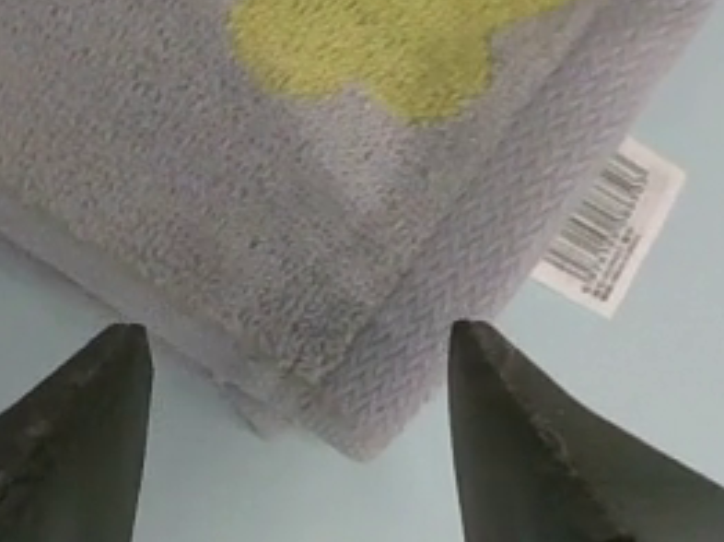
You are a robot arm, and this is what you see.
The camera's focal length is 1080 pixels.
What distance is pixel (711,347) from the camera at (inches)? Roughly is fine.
8 inches
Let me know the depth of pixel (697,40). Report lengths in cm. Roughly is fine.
19 centimeters
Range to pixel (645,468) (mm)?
96 millimeters
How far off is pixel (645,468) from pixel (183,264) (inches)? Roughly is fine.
4 inches
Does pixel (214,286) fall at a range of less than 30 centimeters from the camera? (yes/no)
yes
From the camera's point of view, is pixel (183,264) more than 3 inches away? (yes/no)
yes
